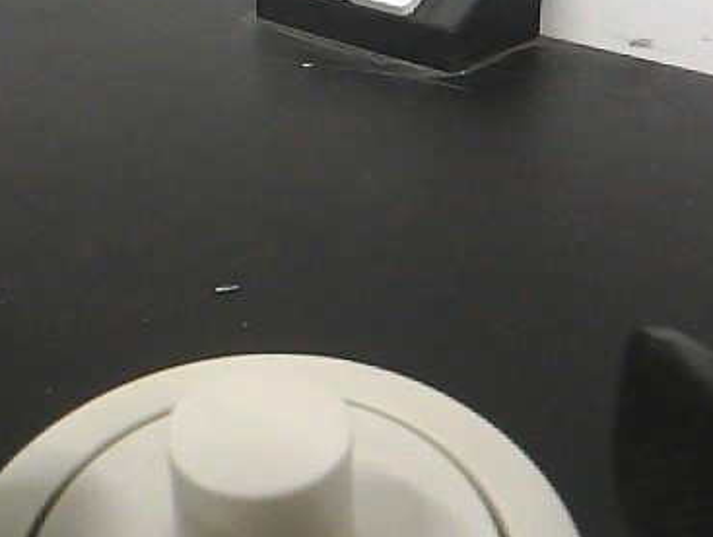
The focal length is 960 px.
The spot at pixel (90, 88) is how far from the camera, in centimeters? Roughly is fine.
47cm
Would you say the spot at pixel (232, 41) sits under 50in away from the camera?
Yes
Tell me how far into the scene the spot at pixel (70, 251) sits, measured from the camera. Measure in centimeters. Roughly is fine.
34cm
